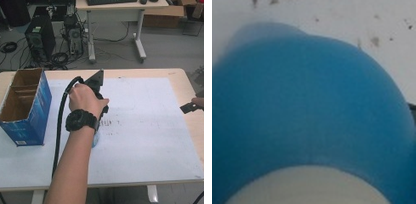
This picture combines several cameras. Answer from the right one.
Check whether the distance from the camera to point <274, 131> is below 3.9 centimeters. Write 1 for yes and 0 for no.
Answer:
0
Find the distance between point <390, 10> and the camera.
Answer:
Close to 23.2 centimeters.
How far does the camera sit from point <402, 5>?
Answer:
I'd estimate 23.3 centimeters.
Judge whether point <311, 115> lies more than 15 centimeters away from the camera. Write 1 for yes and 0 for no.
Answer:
0
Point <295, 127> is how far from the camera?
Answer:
Close to 7.2 centimeters.
